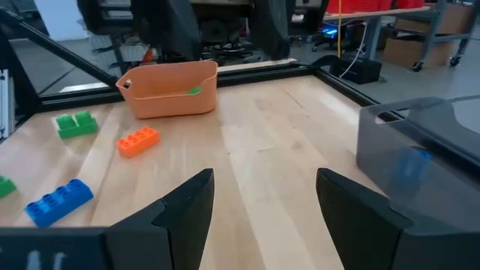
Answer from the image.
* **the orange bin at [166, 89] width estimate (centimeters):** 18.3
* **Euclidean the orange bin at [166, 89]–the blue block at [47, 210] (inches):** 13.8
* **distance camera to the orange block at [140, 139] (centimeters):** 40.9
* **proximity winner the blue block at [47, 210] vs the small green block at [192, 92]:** blue block
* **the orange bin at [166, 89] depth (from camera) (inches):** 22.4
